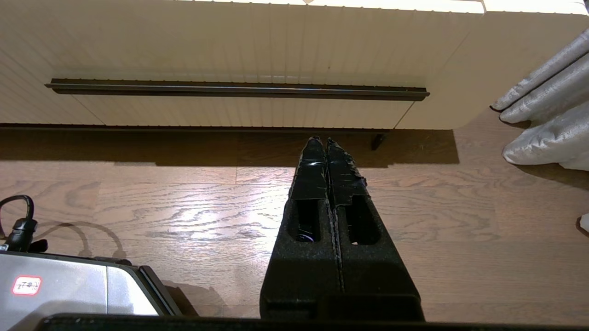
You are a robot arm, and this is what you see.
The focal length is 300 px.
> Give me the range from the camera to the point at (97, 194).
The point at (97, 194) sits about 686 millimeters away.
> Give me the range from the camera to the point at (246, 211).
The point at (246, 211) sits about 671 millimeters away.
> Give me the range from the camera to the point at (199, 193).
The point at (199, 193) sits about 688 millimeters away.
> Give me the range from the camera to the point at (509, 122).
The point at (509, 122) sits about 788 millimeters away.
> Give me the range from the camera to the point at (272, 80).
The point at (272, 80) sits about 453 millimeters away.
